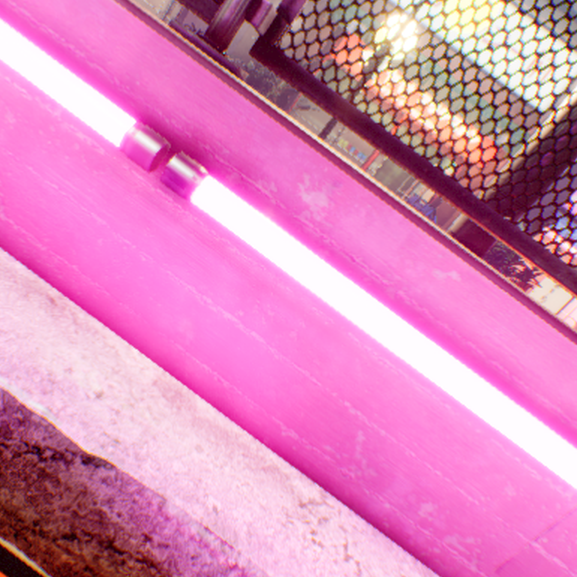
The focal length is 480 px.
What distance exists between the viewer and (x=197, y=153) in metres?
1.32

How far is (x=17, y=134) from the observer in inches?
52.7

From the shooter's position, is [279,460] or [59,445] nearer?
[59,445]

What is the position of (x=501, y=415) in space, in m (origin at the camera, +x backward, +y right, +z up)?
(-1.25, 0.51, -0.30)

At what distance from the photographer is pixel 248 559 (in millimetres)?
1078

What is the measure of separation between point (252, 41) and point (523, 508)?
1161 cm

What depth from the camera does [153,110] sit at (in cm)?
129

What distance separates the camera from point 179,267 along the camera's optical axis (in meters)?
1.43

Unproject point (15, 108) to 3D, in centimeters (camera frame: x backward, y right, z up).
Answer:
(-132, -81, 54)

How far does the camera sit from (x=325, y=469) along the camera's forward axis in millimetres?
1594

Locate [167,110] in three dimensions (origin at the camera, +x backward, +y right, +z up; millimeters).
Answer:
(-1288, -343, 502)

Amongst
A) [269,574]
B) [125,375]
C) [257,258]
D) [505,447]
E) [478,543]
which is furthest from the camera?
[478,543]

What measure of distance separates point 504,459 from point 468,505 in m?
0.19

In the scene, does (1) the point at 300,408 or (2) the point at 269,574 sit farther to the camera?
(1) the point at 300,408

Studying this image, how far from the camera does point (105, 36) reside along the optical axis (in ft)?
4.07

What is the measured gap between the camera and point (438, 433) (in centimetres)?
152

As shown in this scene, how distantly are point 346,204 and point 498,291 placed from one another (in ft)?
1.54

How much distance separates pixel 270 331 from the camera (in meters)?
1.46

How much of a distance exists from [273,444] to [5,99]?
1348 millimetres

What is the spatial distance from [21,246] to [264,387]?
90 centimetres

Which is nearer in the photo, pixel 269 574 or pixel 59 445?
pixel 59 445

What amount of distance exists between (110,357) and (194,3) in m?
1.28

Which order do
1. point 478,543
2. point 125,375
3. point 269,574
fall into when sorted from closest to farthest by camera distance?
1. point 269,574
2. point 125,375
3. point 478,543
